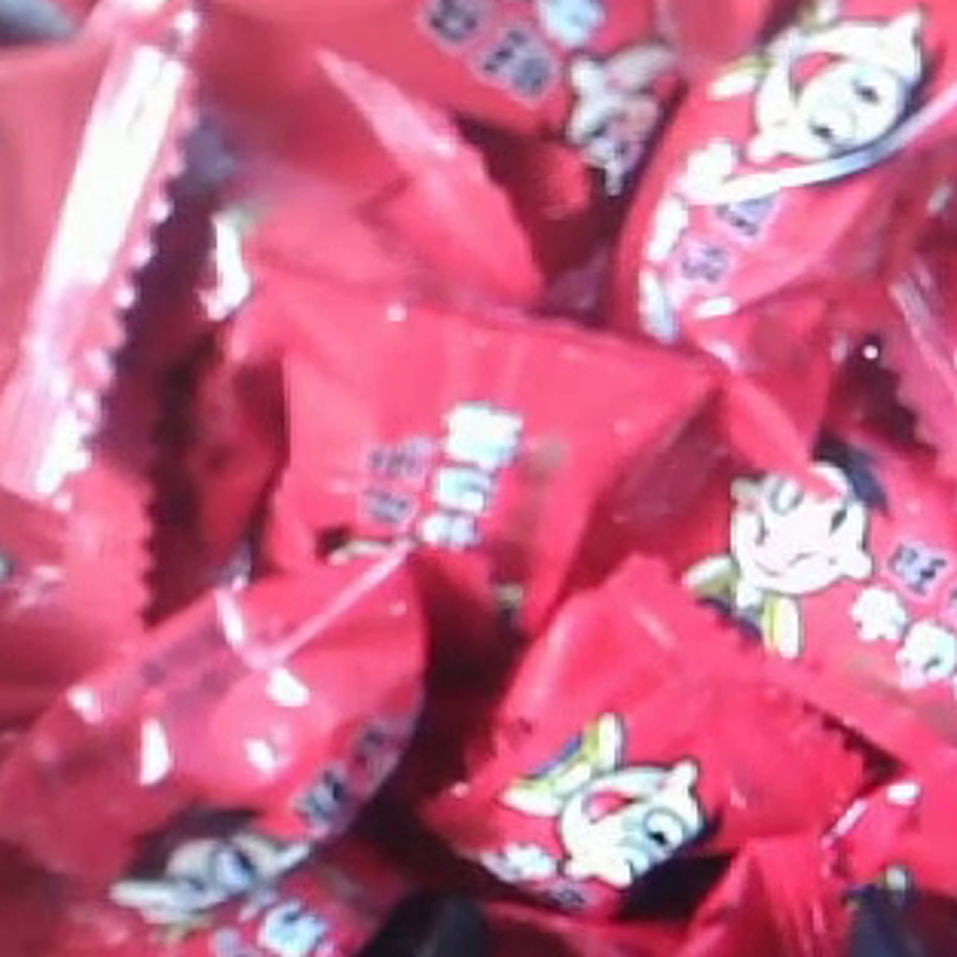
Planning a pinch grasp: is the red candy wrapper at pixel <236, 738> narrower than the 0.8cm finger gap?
no
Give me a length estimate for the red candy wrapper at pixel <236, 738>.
3.0cm
